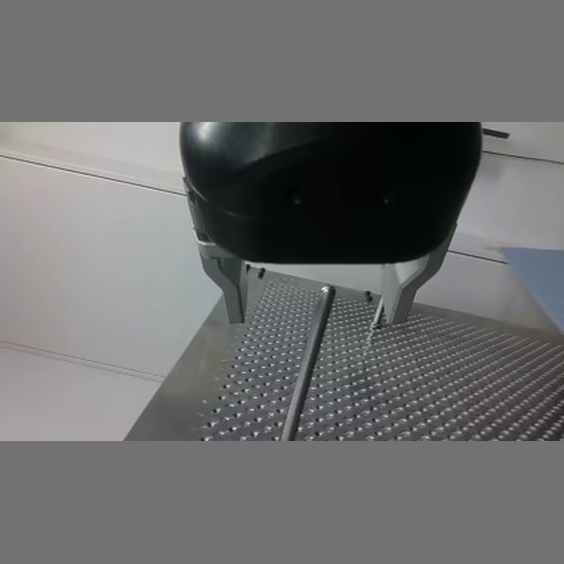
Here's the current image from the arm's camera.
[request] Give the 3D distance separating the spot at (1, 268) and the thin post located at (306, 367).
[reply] About 4.7 feet.
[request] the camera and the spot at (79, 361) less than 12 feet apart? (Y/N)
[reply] Y.
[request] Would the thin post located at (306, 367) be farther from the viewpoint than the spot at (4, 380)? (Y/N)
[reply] N.
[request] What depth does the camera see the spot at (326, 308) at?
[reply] About 1.0 feet.
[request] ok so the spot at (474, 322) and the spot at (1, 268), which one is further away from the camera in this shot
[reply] The spot at (1, 268).
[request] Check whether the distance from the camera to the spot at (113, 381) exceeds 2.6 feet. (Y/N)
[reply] Y.
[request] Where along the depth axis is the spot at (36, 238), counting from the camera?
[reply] About 4.3 feet.
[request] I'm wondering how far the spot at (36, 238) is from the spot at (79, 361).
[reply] About 1.5 feet.
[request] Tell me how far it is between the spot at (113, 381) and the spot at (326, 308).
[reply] About 4.4 feet.
